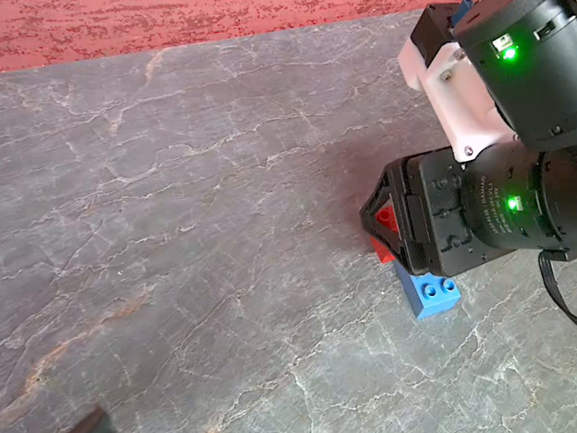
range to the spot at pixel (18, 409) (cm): 31.5
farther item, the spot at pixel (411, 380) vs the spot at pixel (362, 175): spot at pixel (362, 175)
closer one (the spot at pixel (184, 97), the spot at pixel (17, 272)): spot at pixel (17, 272)
